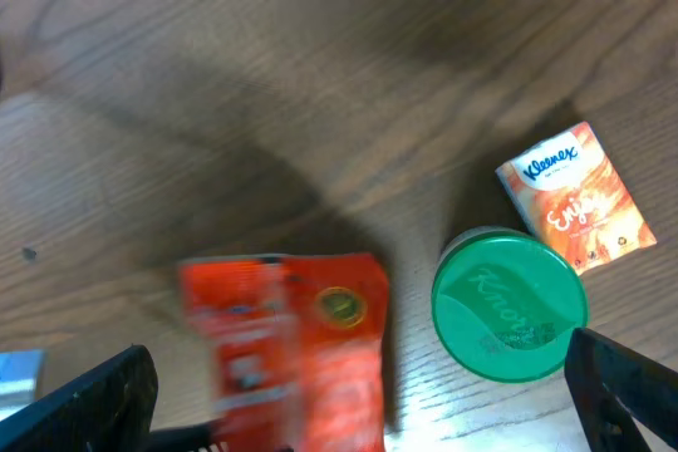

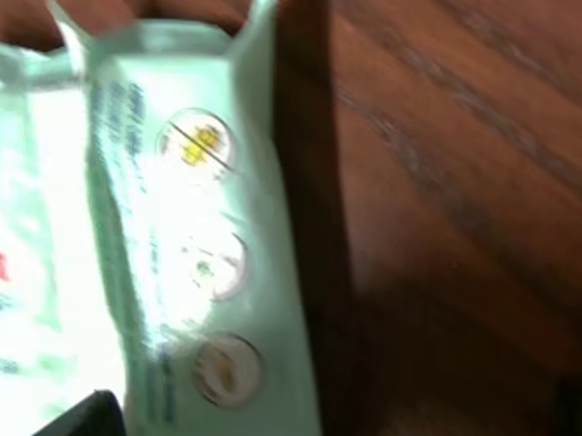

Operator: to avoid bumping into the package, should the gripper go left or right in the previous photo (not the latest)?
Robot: left
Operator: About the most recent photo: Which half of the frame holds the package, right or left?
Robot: left
